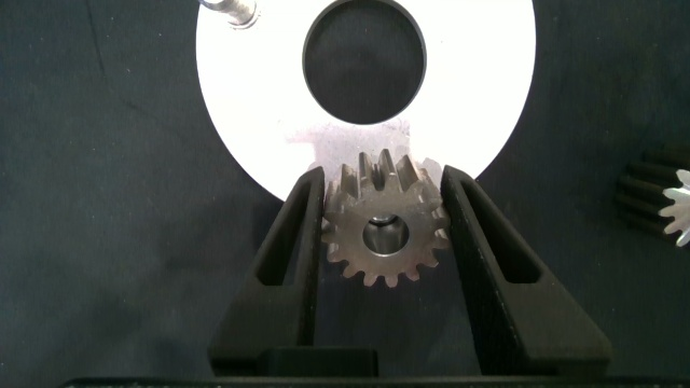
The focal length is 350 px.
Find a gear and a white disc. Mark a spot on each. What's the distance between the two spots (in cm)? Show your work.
Gear: at (384, 213), depth ≈ 10.5 cm
White disc: at (284, 138), depth ≈ 14.9 cm
Gap across the image ≈ 4.9 cm
Depth gap = 14.9 - 10.5 = 4.4 cm
Total distance = sqrt(gap across the image^2 + depth gap^2) = sqrt(4.9^2 + 4.4^2) = 6.6 cm
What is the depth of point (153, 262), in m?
0.18
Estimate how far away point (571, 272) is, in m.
0.17
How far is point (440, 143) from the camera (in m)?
0.15
